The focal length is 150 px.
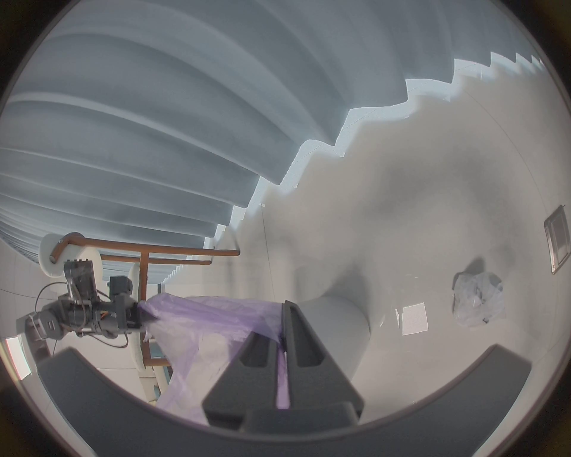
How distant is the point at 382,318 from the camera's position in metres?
0.273

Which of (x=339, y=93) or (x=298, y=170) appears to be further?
(x=298, y=170)

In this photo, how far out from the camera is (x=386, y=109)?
303 millimetres

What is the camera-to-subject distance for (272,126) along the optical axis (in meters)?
0.378

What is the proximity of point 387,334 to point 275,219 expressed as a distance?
465mm

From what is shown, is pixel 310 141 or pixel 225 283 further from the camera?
pixel 225 283

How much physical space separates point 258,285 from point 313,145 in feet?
1.754

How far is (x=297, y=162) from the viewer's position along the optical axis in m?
0.501

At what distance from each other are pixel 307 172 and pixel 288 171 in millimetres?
69

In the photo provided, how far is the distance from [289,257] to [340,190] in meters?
0.246

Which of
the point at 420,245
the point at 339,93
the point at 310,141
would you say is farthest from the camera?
the point at 310,141

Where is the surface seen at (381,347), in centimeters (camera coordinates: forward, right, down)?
(25.6, 21.7, 26.6)

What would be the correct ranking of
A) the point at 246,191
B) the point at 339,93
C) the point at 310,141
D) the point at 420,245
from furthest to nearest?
1. the point at 246,191
2. the point at 310,141
3. the point at 339,93
4. the point at 420,245

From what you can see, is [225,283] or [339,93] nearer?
[339,93]

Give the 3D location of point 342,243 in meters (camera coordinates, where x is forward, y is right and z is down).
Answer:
(0.366, 0.142, 0.037)

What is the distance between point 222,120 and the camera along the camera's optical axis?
30.0cm

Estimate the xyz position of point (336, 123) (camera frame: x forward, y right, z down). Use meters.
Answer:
(0.342, 0.134, -0.273)

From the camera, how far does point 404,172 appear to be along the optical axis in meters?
0.278

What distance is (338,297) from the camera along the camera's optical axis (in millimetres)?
346

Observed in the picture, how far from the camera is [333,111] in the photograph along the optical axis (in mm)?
317

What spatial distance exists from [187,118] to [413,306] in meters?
0.611

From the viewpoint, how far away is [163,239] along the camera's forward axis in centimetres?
72.6

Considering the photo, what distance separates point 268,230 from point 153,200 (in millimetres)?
459
